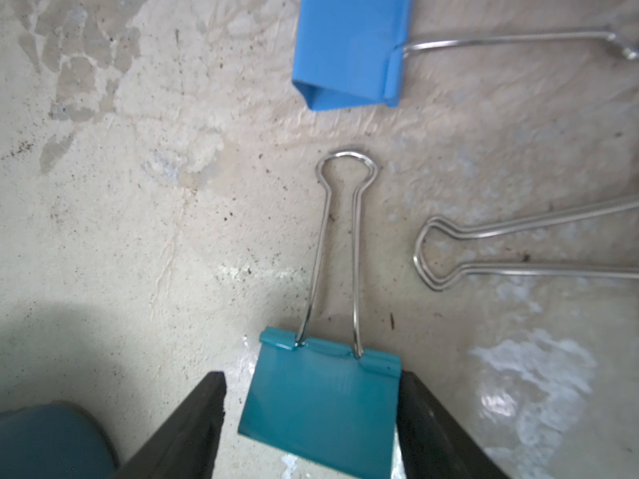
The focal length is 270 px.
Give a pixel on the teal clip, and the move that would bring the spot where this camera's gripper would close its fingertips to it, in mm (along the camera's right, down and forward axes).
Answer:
(321,406), offset (3, 1, -8)

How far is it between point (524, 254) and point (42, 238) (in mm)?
232

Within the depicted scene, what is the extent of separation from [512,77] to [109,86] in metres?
0.17

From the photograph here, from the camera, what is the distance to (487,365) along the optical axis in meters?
0.09

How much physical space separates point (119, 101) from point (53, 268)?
98mm

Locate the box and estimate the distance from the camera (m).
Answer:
(14, 439), 0.120 m

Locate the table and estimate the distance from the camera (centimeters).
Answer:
[96, 248], 13.7 centimeters

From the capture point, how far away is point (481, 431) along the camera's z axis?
9.3cm

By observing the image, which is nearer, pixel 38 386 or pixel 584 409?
pixel 584 409

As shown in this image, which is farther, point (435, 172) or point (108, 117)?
point (108, 117)

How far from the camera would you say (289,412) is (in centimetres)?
8.8

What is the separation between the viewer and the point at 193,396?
79 millimetres

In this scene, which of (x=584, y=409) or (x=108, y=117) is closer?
(x=584, y=409)

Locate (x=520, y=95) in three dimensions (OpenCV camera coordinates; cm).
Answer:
(6.0, -4.1, 8.3)

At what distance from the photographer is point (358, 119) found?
0.315 ft

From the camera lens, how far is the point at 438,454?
68 millimetres

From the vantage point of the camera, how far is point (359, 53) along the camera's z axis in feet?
0.26

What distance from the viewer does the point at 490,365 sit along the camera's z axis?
0.09m

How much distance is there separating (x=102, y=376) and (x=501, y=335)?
0.624 ft

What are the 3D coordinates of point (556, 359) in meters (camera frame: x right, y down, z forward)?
(0.073, 0.034, 0.086)
